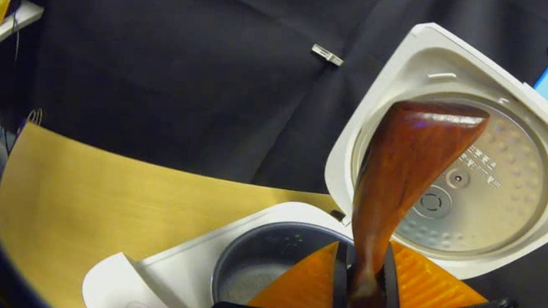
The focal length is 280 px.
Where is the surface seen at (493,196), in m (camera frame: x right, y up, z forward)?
(0.181, -0.050, 0.173)

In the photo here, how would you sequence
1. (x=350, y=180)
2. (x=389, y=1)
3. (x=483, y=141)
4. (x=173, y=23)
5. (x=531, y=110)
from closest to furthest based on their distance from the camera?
(x=531, y=110), (x=483, y=141), (x=350, y=180), (x=389, y=1), (x=173, y=23)

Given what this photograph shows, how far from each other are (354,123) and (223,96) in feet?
2.403

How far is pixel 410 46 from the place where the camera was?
0.171 m

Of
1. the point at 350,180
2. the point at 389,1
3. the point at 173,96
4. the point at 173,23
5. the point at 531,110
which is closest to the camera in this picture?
the point at 531,110

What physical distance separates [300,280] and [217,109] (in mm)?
895

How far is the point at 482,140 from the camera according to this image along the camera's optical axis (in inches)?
6.47

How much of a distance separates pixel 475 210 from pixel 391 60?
0.172m

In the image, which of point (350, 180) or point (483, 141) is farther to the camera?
point (350, 180)

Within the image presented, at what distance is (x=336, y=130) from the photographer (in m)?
0.678

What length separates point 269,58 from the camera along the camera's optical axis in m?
0.793

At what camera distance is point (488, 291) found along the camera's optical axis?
390 millimetres

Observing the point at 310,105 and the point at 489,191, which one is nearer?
the point at 489,191

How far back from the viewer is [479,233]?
18.7 cm

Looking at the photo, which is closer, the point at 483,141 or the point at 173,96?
the point at 483,141

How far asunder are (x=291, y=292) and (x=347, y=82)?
0.625m

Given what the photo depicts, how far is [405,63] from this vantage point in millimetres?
179

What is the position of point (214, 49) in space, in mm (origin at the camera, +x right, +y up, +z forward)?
(-204, 345, 763)

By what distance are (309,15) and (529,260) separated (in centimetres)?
91.1

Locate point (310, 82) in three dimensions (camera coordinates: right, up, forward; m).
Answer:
(0.096, 0.223, 0.716)

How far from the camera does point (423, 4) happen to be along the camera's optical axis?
45.0cm

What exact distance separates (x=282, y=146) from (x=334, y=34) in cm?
40.2

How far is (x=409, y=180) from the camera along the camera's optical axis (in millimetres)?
89
